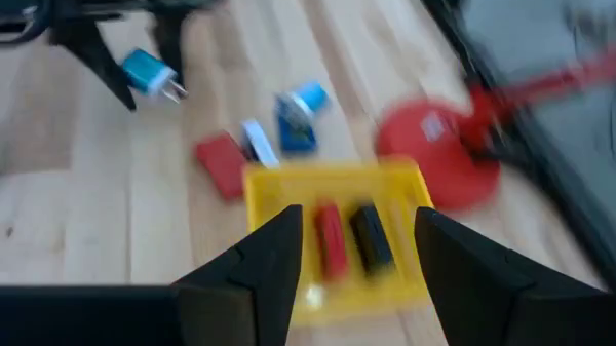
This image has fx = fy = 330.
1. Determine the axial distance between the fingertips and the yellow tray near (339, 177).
around 16.6 centimetres
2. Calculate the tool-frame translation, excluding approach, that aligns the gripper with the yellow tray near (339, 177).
0.3 centimetres to the left, 5.5 centimetres down
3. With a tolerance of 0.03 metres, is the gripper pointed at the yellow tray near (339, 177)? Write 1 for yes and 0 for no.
0
